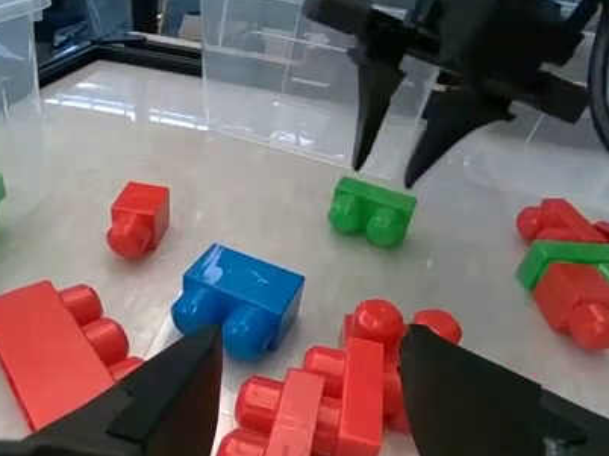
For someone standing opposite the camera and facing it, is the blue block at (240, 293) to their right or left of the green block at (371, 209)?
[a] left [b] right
[b] right

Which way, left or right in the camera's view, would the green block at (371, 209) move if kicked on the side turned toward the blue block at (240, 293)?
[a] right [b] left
[a] right

